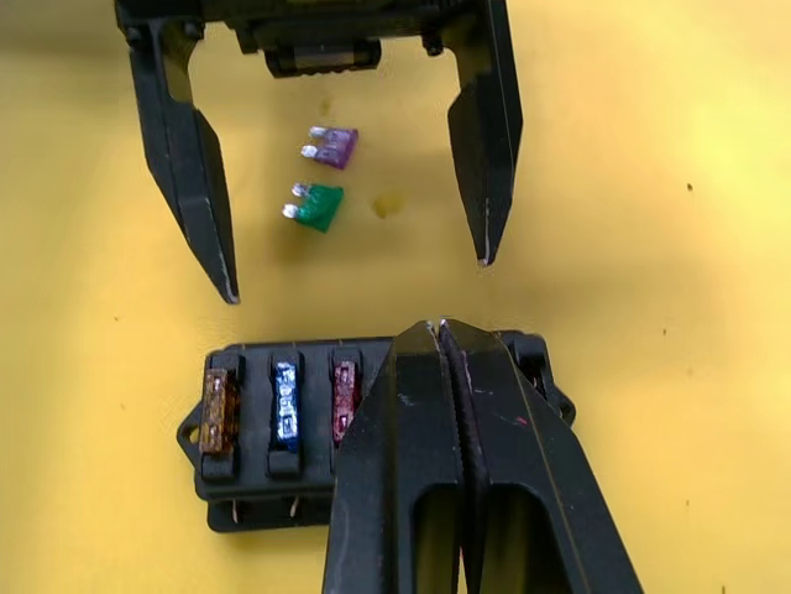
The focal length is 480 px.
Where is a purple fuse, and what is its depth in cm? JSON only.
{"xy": [336, 142], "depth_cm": 18.7}
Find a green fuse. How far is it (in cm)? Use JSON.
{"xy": [319, 198], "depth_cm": 17.4}
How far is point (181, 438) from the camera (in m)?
0.129
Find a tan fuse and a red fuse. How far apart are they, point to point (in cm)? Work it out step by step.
Tan fuse: pixel (220, 392), depth ~ 11.2 cm
Red fuse: pixel (344, 386), depth ~ 11.3 cm
Gap in the image plane ~ 2.9 cm
Depth gap = 11.3 - 11.2 = 0.1 cm
Straight-line distance = sqrt(gap in the image plane**2 + depth gap**2) = sqrt(2.9**2 + 0.1**2) = 2.9 cm
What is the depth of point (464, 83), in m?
0.148
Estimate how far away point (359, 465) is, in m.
0.061
